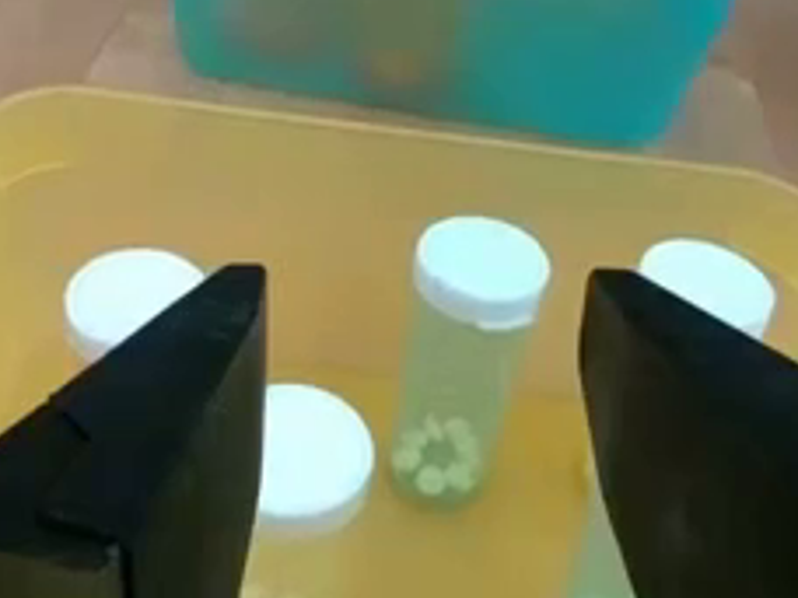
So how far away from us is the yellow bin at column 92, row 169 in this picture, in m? Maybe 0.263 m.
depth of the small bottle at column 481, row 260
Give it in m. Roughly 0.227 m.
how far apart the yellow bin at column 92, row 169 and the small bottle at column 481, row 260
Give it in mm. Approximately 94 mm.
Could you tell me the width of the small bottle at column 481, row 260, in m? Approximately 0.021 m.
